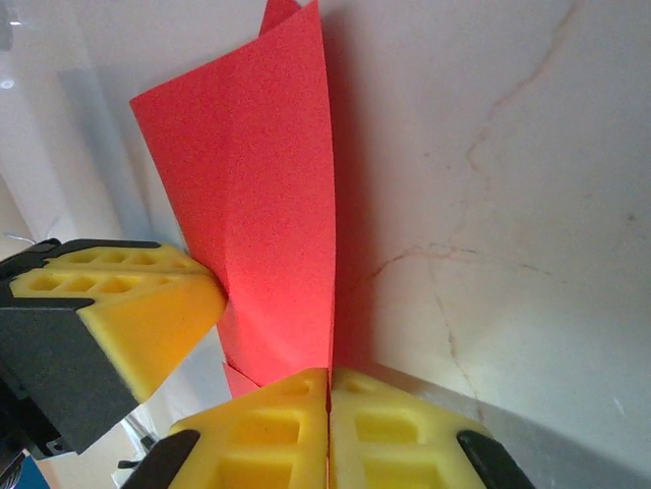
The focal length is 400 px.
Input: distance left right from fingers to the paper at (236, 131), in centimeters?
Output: left by 2.2 cm
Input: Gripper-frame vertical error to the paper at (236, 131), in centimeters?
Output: up by 5.3 cm
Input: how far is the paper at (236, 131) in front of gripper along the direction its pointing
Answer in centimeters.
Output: 2.8 cm
